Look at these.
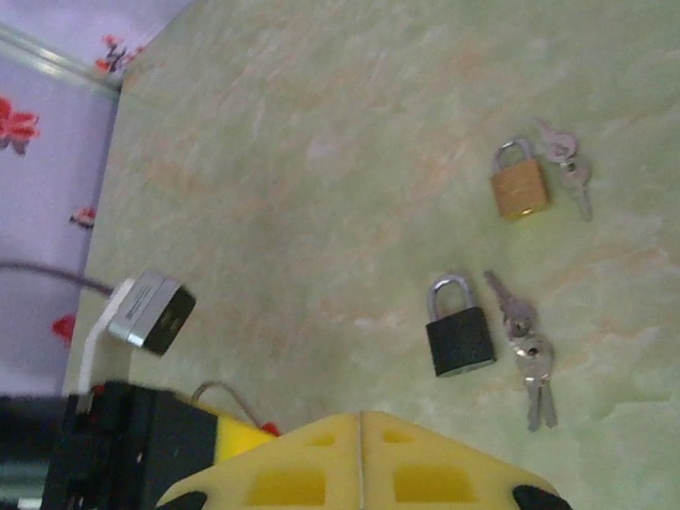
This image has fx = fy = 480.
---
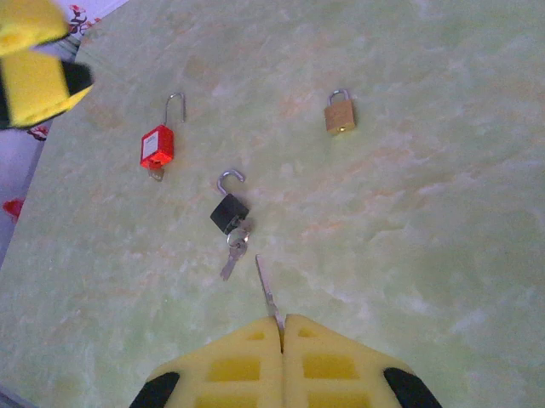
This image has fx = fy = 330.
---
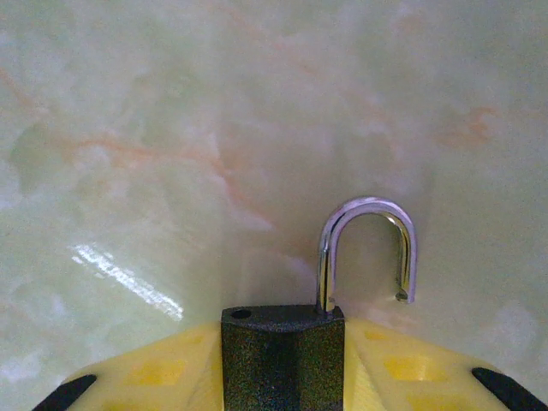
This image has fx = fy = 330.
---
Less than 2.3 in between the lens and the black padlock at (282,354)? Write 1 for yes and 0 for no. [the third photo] 0
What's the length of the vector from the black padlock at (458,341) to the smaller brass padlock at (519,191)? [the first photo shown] 3.2 in
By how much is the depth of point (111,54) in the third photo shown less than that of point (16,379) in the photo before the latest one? 14.1 in
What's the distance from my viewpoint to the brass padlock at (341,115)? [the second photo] 11.2 in
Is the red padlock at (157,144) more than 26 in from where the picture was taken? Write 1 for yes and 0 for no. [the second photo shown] 0
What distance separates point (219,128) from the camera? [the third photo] 3.5 in
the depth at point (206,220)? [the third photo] 3.7 in
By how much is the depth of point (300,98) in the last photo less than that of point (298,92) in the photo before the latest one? 9.6 in
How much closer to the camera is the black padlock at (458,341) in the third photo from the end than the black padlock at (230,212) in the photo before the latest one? 2.8 in
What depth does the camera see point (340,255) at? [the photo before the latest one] 10.0 in
